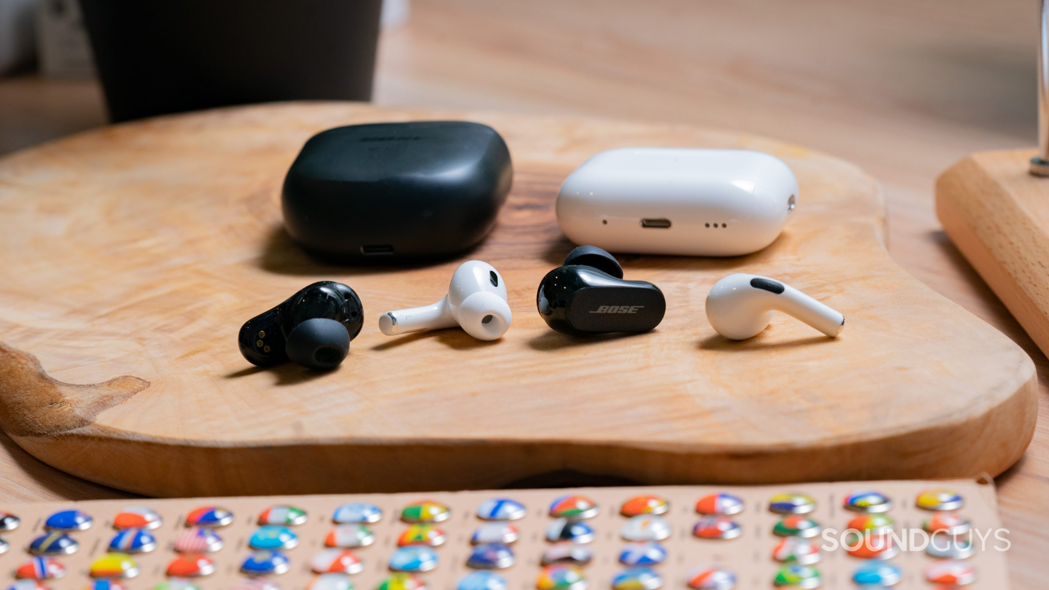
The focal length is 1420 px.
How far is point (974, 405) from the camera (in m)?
0.279
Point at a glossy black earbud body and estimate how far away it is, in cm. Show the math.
Position in the image: (305, 327)
Endpoints: (240, 351), (362, 308)
Span in the image = sqrt((362 - 240)**2 + (351 - 308)**2) = 129 px
Actual span ~ 2.8 cm
Distance from the camera = focal length * actual span / span in the image = 1420 * 2.8 / 129 = 30.8 cm
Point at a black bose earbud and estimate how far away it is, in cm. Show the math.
Position in the image: (597, 296)
Endpoints: (539, 286), (665, 309)
Span in the image = sqrt((665 - 539)**2 + (309 - 286)**2) = 128 px
Actual span ~ 2.8 cm
Distance from the camera = focal length * actual span / span in the image = 1420 * 2.8 / 128 = 31.1 cm
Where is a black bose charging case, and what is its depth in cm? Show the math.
Position in the image: (396, 190)
Endpoints: (281, 205), (512, 173)
Span in the image = sqrt((512 - 281)**2 + (205 - 173)**2) = 233 px
Actual span ~ 5.9 cm
Distance from the camera = focal length * actual span / span in the image = 1420 * 5.9 / 233 = 36.0 cm
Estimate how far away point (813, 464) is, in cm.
27.3
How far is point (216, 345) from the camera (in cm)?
32.4
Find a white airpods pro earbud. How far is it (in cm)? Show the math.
Position in the image: (759, 305)
Endpoints: (707, 301), (843, 316)
Span in the image = sqrt((843 - 707)**2 + (316 - 301)**2) = 137 px
Actual span ~ 2.9 cm
Distance from the camera = focal length * actual span / span in the image = 1420 * 2.9 / 137 = 30.1 cm
